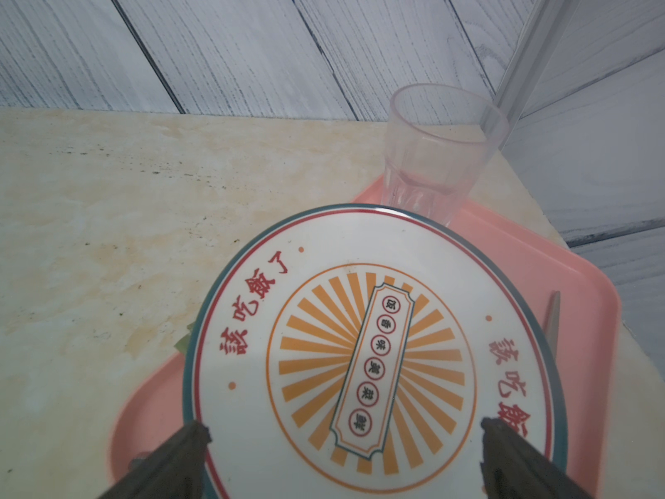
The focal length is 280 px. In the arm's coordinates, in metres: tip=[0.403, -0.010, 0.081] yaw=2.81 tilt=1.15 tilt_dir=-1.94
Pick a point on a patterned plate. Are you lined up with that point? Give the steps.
Patterned plate: at (367, 337)
Spot straight below the gripper: (338, 450)
Offset right in the image ≈ 0.017 m
Offset up in the image ≈ 0.056 m
Image right, in the arm's axes = (cos(yaw), sin(yaw)) = (cos(2.81), sin(2.81)) = (-0.946, 0.326)
Image up, in the arm's axes = (-sin(yaw), cos(yaw)) = (-0.326, -0.946)
Move = offset right × image right + offset up × image up = 0.017 × (-0.946, 0.326) + 0.056 × (-0.326, -0.946) = (-0.034, -0.047) m
Goal = tip + move = (0.403, -0.010) + (-0.034, -0.047) = (0.369, -0.057) m
Length of the move = √((-0.034)² + (-0.047)²) = 0.058 m
Lined up (within 0.02 m)? 0.058 ≥ 0.02, so no
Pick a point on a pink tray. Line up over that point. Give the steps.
Pink tray: at (541, 267)
Spot straight below the gripper: (338, 450)
Offset right in the image ≈ 0.175 m
Offset up in the image ≈ 0.132 m
Image right, in the arm's axes = (cos(yaw), sin(yaw)) = (cos(2.81), sin(2.81)) = (-0.946, 0.326)
Image up, in the arm's axes = (-sin(yaw), cos(yaw)) = (-0.326, -0.946)
Move = offset right × image right + offset up × image up = 0.175 × (-0.946, 0.326) + 0.132 × (-0.326, -0.946) = (-0.209, -0.068) m
Goal = tip + move = (0.403, -0.010) + (-0.209, -0.068) = (0.194, -0.078) m
Length of the move = √((-0.209)² + (-0.068)²) = 0.220 m
Already lined up (within 0.02 m)? 0.220 ≥ 0.02, so no
